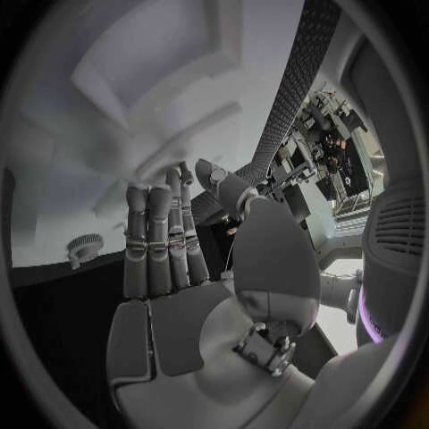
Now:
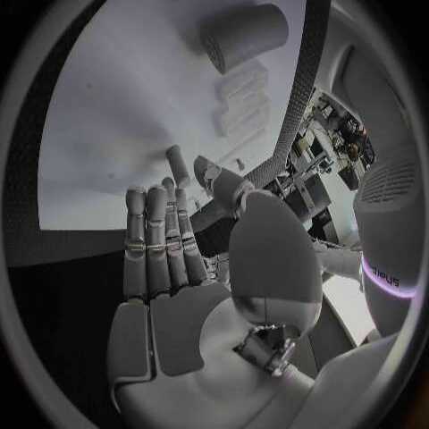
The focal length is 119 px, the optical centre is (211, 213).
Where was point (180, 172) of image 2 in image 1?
moved
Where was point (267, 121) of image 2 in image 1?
[243, 87]
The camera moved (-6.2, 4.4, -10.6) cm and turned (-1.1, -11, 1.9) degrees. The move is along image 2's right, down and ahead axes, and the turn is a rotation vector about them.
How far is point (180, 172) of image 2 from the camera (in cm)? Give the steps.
Match in image 1: it moved, so can't triangulate
Depth: about 11.3 cm
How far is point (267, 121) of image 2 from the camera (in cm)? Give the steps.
Match in image 1: (243, 87)
Lens distortion: too large to triangulate
Depth: about 17.3 cm
